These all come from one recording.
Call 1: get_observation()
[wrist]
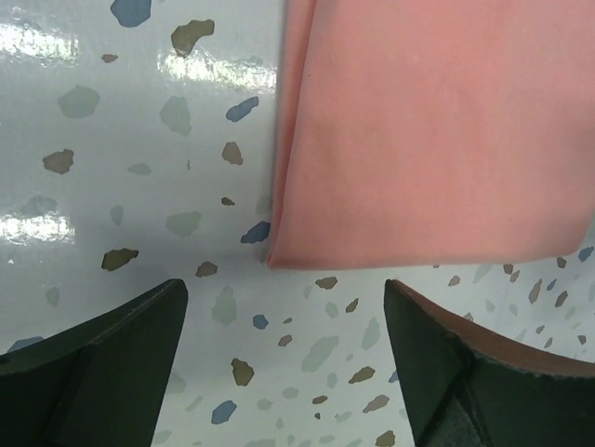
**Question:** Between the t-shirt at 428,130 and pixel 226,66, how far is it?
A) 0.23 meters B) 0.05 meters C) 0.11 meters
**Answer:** C)

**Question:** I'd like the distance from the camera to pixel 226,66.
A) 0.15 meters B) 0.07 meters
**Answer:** A)

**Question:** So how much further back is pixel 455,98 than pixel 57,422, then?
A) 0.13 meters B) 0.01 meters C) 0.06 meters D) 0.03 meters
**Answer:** A)

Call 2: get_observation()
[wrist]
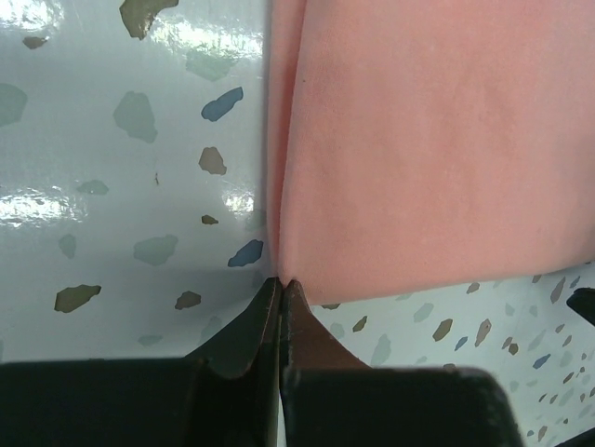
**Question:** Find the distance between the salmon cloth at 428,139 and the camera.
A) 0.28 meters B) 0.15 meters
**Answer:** B)

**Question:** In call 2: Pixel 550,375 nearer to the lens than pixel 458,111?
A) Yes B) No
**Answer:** B)

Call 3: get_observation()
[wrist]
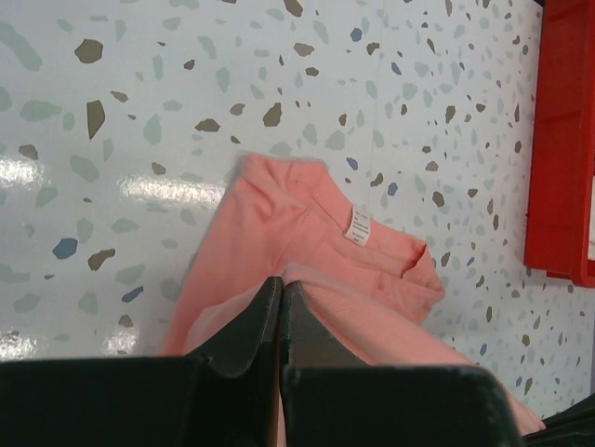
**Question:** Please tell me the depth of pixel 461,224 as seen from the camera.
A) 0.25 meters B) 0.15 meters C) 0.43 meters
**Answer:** C)

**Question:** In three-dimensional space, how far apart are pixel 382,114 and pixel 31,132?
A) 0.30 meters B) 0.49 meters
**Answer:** A)

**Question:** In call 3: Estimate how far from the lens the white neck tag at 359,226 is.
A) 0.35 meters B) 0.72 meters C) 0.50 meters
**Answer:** A)

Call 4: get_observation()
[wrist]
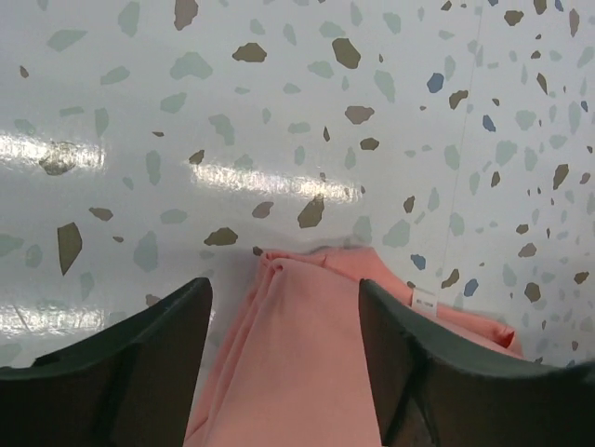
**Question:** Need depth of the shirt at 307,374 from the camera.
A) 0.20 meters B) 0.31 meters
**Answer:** A)

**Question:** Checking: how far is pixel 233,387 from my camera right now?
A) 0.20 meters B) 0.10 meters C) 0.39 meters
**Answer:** A)

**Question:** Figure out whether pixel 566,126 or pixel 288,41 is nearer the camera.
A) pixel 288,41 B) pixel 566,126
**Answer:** A)

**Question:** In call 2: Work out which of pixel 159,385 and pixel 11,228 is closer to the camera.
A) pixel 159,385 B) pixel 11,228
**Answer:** A)

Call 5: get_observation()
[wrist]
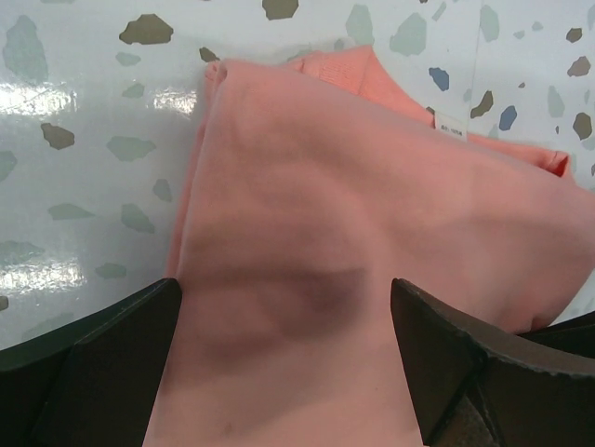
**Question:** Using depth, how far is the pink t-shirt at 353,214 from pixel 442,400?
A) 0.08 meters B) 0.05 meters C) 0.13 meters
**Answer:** A)

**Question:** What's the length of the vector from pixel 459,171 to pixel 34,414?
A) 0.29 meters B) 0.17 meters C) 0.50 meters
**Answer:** B)

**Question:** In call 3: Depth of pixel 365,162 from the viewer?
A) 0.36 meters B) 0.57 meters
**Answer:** A)

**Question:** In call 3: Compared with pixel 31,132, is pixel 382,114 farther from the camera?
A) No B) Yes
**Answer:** B)

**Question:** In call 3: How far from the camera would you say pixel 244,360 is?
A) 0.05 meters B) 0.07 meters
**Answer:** B)

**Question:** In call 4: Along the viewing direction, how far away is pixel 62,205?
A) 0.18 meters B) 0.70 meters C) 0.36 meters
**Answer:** A)

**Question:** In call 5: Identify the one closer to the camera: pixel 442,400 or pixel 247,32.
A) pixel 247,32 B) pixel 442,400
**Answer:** B)

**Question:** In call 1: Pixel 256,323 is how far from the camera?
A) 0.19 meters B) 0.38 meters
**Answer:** A)

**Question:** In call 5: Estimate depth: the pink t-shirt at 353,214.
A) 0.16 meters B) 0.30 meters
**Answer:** A)

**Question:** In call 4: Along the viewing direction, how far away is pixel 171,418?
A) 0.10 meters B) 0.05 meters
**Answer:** A)

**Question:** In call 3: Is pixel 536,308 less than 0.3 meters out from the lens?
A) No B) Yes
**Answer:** A)

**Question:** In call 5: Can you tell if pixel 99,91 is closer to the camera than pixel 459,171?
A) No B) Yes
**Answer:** B)

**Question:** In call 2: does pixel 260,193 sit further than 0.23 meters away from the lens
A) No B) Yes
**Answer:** A)

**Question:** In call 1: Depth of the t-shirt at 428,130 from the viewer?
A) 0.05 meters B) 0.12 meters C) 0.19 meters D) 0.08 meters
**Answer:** C)

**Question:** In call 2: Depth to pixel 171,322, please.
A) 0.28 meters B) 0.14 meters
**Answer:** B)

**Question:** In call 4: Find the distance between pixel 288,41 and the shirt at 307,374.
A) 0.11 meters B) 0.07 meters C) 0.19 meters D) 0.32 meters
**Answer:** C)

